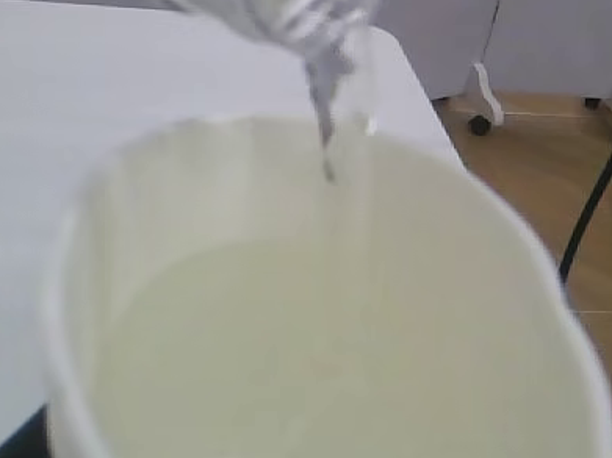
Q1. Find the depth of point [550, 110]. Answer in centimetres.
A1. 231.5 centimetres.

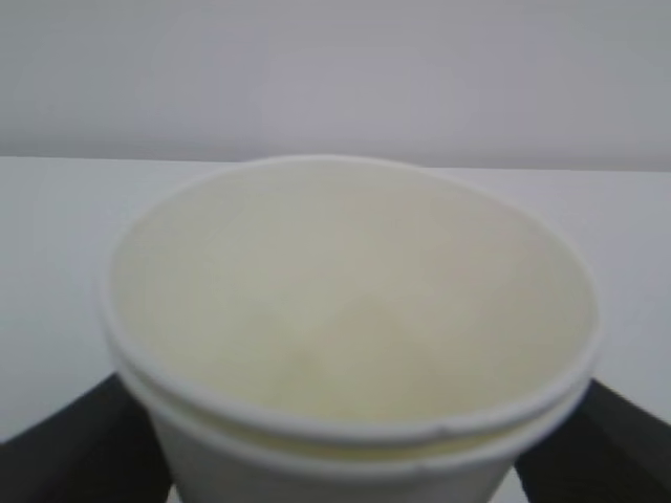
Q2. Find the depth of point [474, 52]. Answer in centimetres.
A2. 31.5 centimetres.

